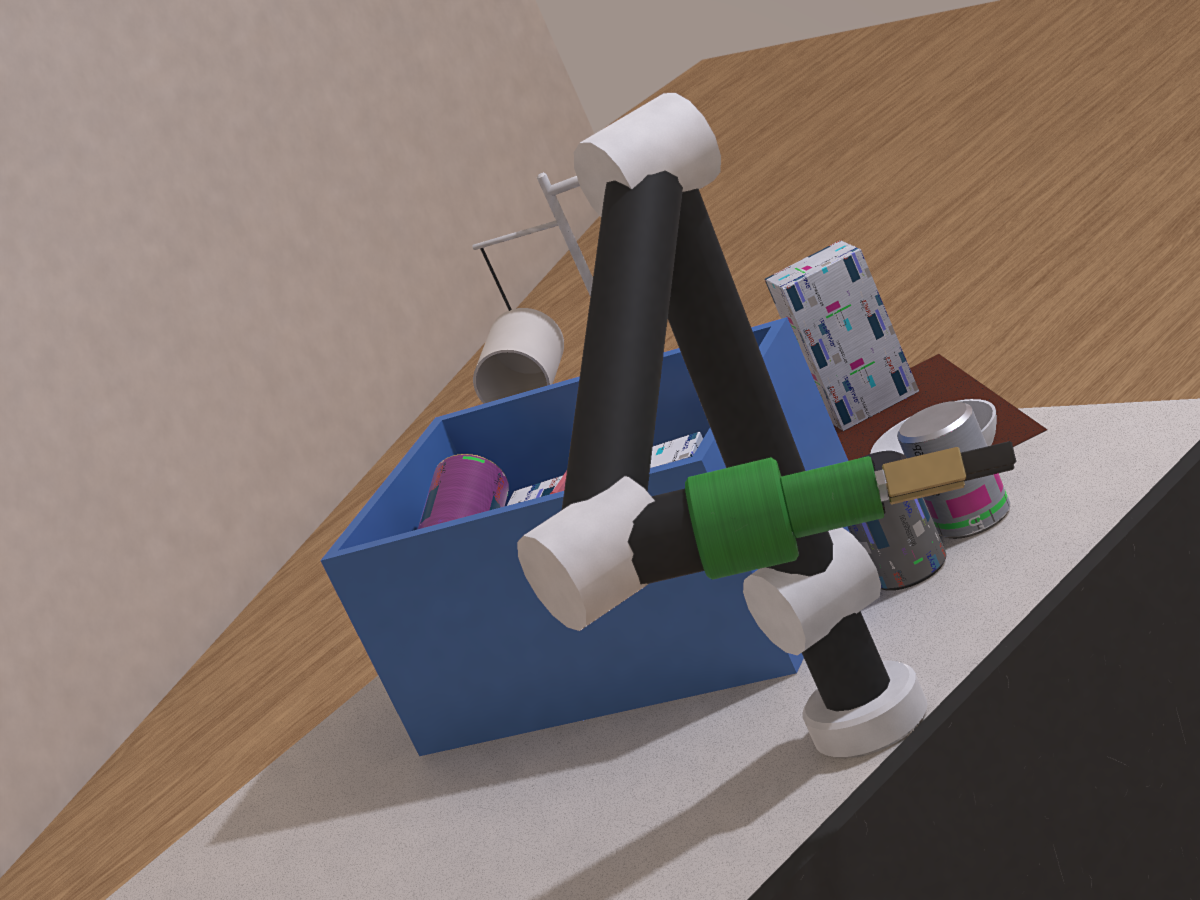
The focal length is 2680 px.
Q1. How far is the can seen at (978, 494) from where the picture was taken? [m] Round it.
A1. Relative to the camera, the can seen at (978, 494) sits at a depth of 2.5 metres.

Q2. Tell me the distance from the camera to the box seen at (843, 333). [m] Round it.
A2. The camera's distance to the box seen at (843, 333) comes out to 2.8 metres.

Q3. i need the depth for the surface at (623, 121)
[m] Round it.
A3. The surface at (623, 121) has a depth from the camera of 2.0 metres.

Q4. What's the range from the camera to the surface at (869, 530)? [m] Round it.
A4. The surface at (869, 530) has a depth from the camera of 2.4 metres.

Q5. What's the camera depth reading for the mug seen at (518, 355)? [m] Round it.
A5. Along the camera's viewing axis, the mug seen at (518, 355) is 2.9 metres out.

